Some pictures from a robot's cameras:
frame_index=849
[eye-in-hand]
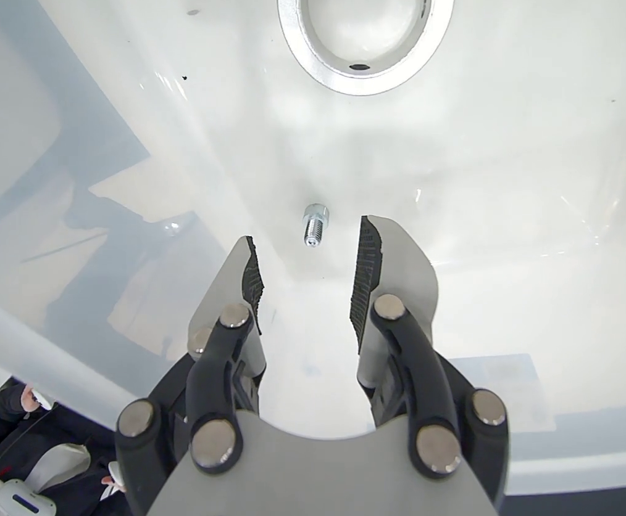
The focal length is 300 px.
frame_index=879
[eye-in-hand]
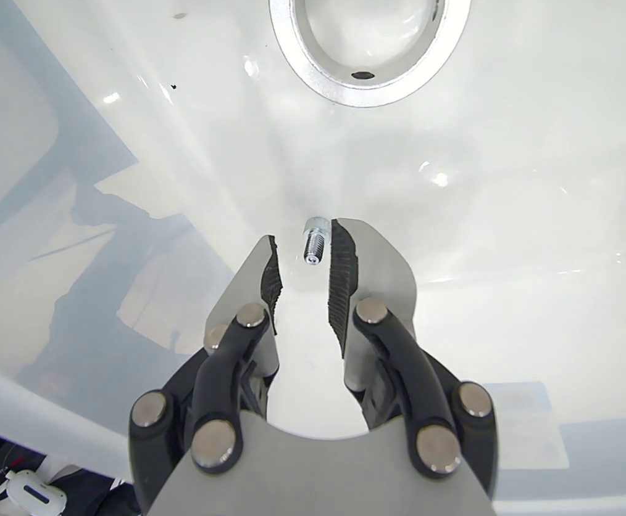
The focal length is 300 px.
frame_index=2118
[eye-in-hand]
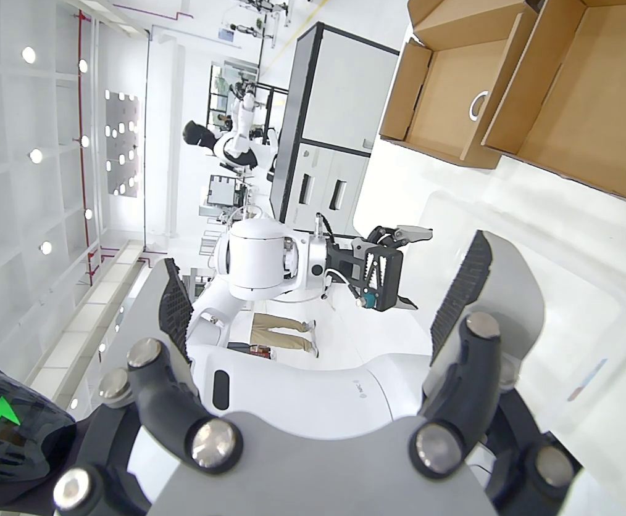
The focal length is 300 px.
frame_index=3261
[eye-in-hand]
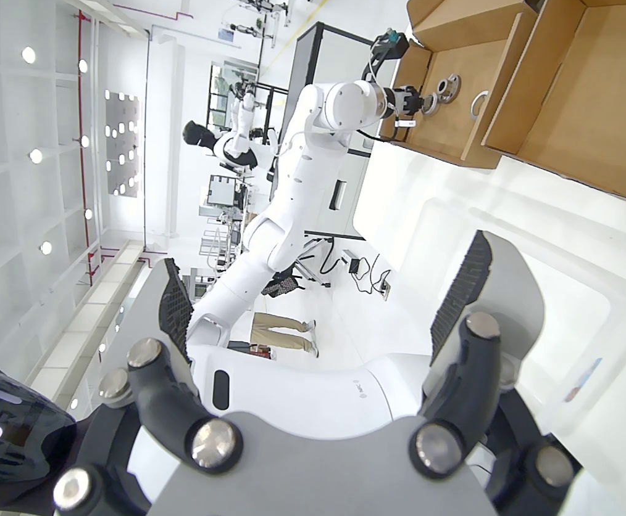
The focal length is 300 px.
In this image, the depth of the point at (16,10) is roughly 312.9 centimeters.
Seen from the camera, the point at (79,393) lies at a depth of 462.7 centimeters.
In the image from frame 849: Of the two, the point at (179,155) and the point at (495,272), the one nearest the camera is the point at (179,155).
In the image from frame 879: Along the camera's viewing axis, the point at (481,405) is 6.7 centimeters out.
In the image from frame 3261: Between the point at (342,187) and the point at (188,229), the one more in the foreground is the point at (342,187).
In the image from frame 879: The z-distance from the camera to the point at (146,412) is 7.0 centimeters.
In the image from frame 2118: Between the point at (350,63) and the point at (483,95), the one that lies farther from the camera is the point at (350,63).
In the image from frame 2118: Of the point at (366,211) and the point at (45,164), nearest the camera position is the point at (366,211).
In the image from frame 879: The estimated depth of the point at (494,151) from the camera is 10.3 centimeters.
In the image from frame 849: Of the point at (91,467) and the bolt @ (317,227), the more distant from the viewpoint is the point at (91,467).
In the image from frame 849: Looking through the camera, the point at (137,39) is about 10.2 centimeters away.
